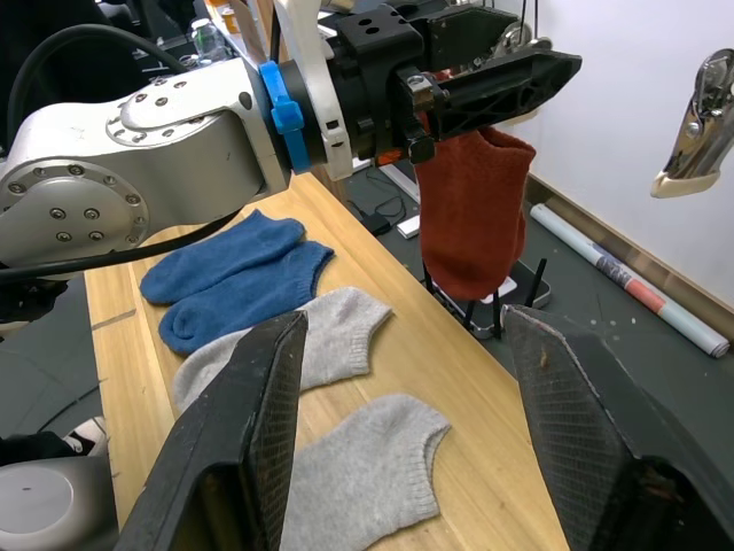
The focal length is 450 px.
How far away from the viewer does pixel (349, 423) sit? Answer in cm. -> approximately 35.2 centimeters
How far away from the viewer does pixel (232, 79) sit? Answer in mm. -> approximately 186 millimeters
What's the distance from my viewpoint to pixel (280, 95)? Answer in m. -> approximately 0.188 meters
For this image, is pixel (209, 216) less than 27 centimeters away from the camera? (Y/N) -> Y
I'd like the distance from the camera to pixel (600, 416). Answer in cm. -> approximately 6.3 centimeters
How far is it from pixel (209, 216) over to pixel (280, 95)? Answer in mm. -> approximately 61 millimeters
